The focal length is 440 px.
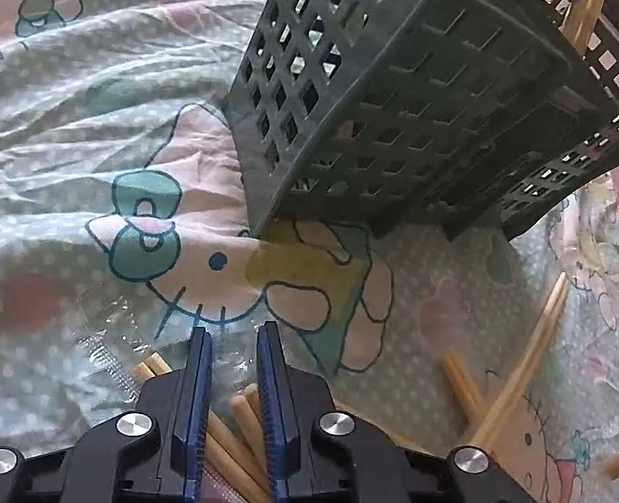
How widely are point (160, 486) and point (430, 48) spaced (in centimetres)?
10.5

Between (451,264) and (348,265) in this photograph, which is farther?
(451,264)

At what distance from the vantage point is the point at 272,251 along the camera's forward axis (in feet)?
0.495

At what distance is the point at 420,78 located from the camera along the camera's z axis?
0.338 feet

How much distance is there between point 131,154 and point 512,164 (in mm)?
148

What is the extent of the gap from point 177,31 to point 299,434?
7.16 inches

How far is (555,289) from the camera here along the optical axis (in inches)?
9.51

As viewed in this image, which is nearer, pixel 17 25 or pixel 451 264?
pixel 17 25

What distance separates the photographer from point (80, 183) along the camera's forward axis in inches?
4.95

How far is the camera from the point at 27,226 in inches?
4.17

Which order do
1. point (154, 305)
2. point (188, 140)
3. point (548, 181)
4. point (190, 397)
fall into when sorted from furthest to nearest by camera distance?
point (548, 181)
point (188, 140)
point (154, 305)
point (190, 397)

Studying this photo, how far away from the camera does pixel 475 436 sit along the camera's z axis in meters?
0.149

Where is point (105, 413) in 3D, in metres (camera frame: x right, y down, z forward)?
(-0.053, 0.044, 0.101)

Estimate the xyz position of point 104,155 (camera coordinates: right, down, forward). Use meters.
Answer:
(-0.070, -0.033, 0.136)

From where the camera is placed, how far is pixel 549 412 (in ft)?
0.644

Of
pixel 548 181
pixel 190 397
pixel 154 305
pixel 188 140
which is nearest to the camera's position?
pixel 190 397

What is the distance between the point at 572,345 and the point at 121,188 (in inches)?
10.29

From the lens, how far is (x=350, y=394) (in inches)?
5.63

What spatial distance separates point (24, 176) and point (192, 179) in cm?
5.9

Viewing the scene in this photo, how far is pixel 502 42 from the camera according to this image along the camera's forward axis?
0.094m

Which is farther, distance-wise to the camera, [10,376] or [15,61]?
[15,61]

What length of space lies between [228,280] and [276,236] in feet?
0.087

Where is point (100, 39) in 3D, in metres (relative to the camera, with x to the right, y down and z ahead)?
(-0.086, -0.092, 0.154)
